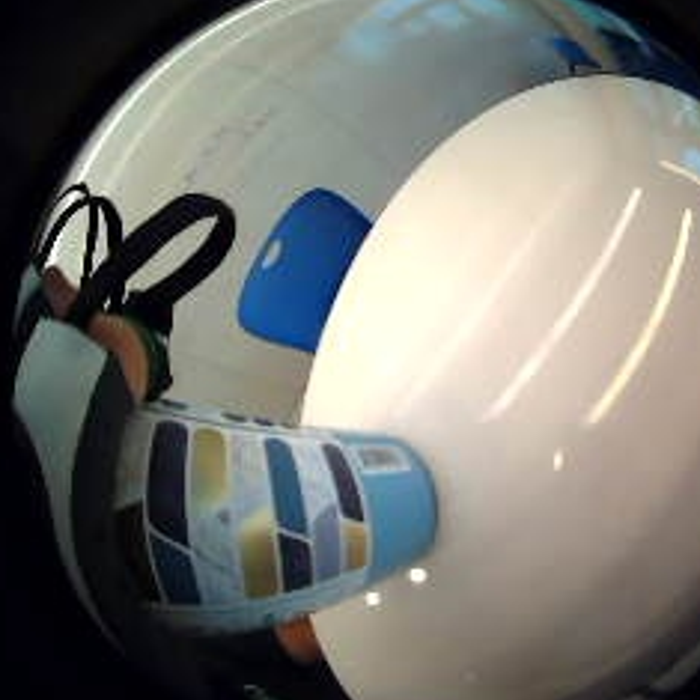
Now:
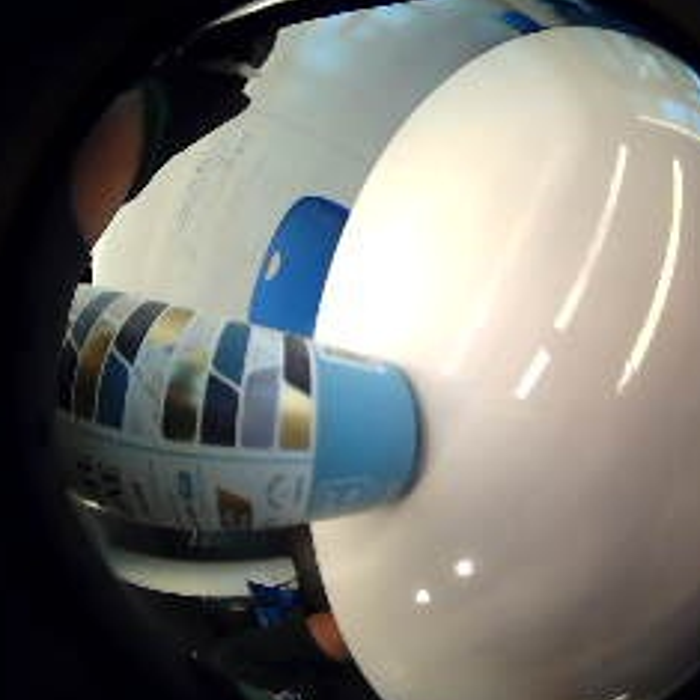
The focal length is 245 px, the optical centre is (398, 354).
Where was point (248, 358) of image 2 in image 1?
moved
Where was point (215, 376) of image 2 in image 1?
moved
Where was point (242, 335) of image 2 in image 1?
moved
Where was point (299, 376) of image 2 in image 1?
moved
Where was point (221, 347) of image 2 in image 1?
moved
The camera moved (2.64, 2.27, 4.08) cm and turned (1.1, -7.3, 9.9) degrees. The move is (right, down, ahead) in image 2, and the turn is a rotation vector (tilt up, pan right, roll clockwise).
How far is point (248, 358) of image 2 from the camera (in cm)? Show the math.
Match in image 1: it moved, so can't triangulate
Estimated depth ~ 6.3 cm
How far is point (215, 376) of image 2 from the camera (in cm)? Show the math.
Match in image 1: it moved, so can't triangulate
Estimated depth ~ 5.4 cm
